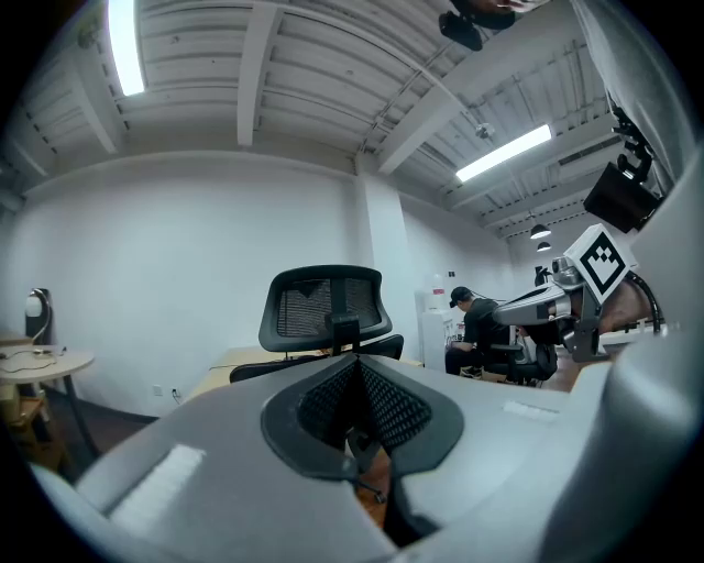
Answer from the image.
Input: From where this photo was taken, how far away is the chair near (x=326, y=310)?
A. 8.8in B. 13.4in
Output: B.
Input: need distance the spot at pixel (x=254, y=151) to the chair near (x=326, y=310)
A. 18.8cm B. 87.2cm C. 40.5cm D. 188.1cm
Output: D.
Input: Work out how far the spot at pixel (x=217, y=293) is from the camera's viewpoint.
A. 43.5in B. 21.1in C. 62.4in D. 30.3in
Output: A.
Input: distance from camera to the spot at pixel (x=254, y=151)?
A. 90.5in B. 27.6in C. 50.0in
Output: C.
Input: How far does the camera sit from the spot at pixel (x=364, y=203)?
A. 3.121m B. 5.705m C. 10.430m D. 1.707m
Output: D.
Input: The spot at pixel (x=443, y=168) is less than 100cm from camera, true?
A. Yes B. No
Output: B.
